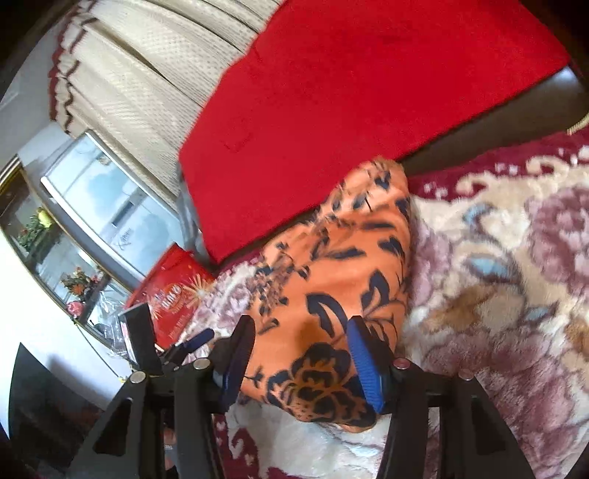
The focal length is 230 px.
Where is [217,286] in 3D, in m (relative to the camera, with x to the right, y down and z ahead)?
(-0.239, 0.080, 0.628)

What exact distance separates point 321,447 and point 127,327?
19.6 cm

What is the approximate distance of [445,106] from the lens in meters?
0.23

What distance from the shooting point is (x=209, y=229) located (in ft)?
2.51

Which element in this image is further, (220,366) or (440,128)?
(440,128)

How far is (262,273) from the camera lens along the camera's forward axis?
1.037ft

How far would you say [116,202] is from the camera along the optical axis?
1.03 m

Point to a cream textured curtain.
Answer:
(147,66)

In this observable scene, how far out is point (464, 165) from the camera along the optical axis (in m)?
0.23

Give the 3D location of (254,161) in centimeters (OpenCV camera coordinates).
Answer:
(-11.1, -24.9, 52.9)

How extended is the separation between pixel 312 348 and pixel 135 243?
1401mm

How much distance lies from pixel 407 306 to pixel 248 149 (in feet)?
1.76

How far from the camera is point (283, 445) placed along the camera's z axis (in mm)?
155

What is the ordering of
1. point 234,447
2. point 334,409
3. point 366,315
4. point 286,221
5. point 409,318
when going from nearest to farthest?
1. point 334,409
2. point 366,315
3. point 409,318
4. point 234,447
5. point 286,221

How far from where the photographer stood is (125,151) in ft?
3.35

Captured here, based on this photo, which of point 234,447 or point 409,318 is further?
point 234,447

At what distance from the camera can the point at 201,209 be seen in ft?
2.55

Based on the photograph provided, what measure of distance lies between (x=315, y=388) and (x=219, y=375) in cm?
6.5
